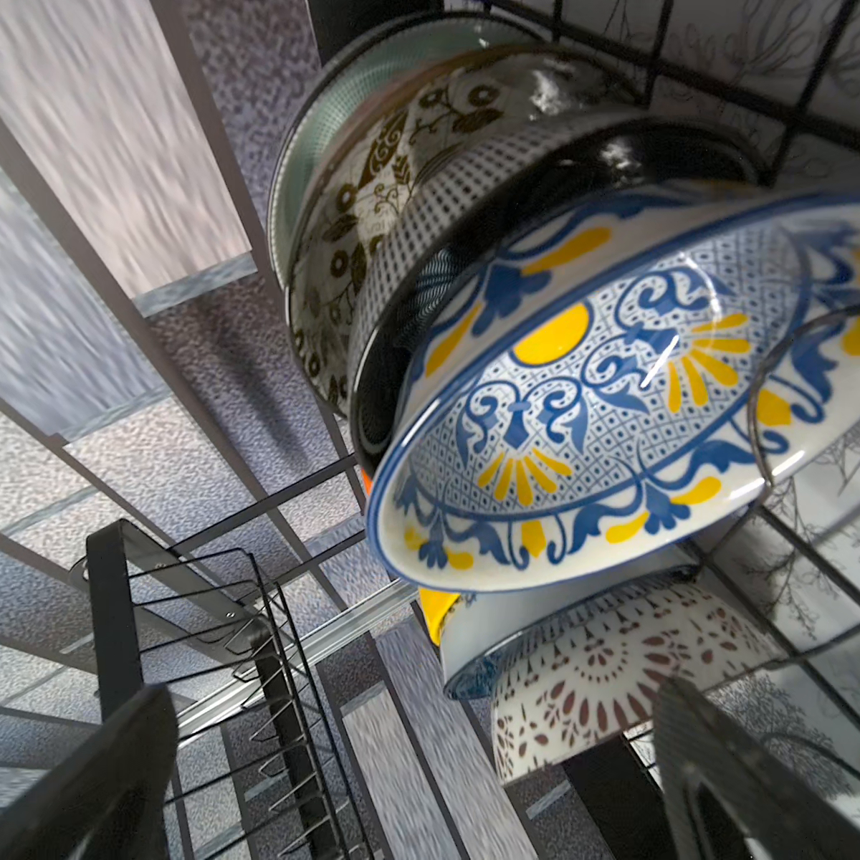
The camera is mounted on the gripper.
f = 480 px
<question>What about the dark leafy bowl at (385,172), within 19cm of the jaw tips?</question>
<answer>Yes.</answer>
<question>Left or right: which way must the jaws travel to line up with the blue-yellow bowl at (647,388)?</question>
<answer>Right.</answer>
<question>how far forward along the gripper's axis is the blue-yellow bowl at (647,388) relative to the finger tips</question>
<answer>7.1cm.</answer>
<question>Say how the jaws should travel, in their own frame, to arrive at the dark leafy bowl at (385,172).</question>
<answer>Left by 0.7cm, up by 8.8cm, forward by 5.6cm.</answer>
